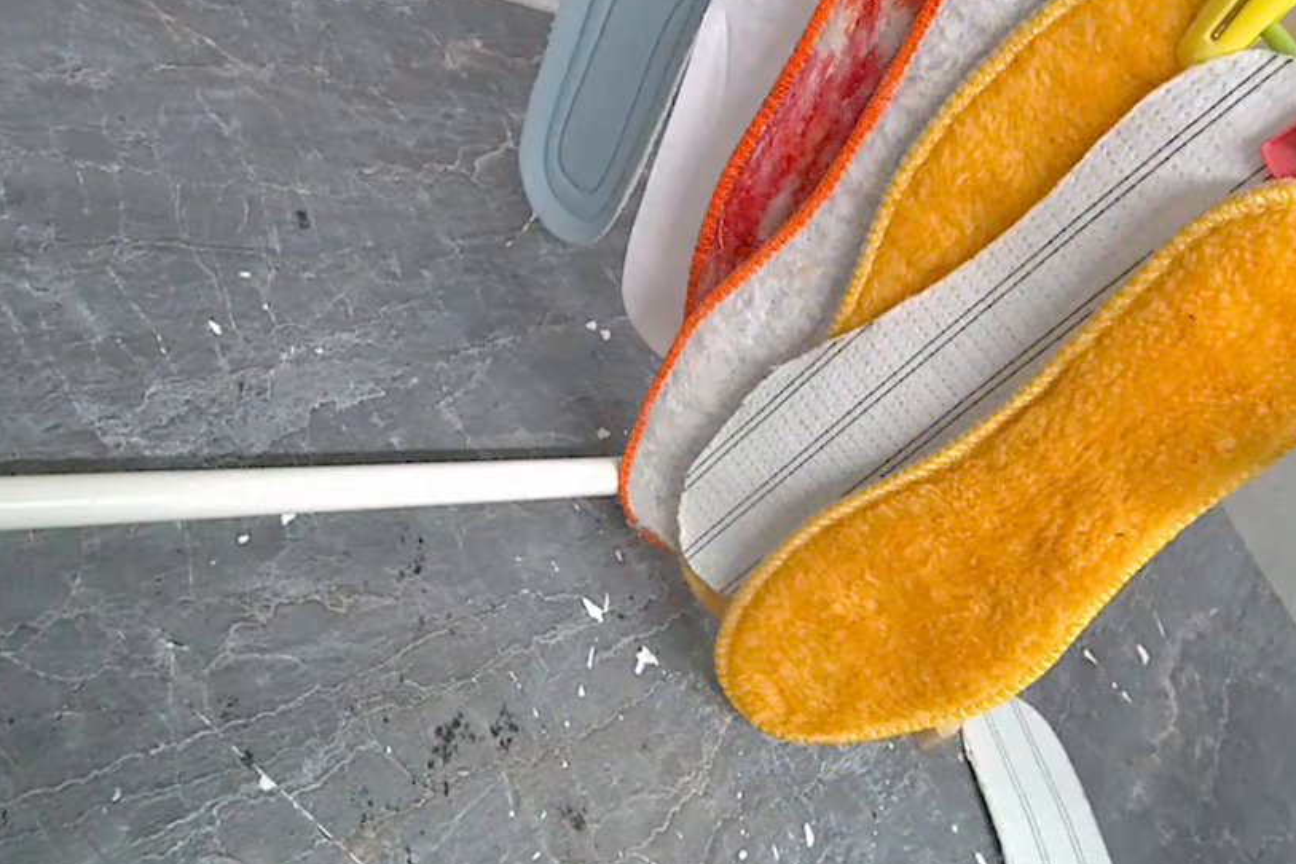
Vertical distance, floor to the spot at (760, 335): 10.0 cm
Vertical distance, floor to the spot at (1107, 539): 15.2 cm
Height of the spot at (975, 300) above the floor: 16.4 cm
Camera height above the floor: 29.4 cm
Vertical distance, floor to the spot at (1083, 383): 17.7 cm
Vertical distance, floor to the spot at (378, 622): 0.0 cm
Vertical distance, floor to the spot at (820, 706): 4.0 cm
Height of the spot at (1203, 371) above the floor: 19.9 cm
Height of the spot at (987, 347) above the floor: 15.8 cm
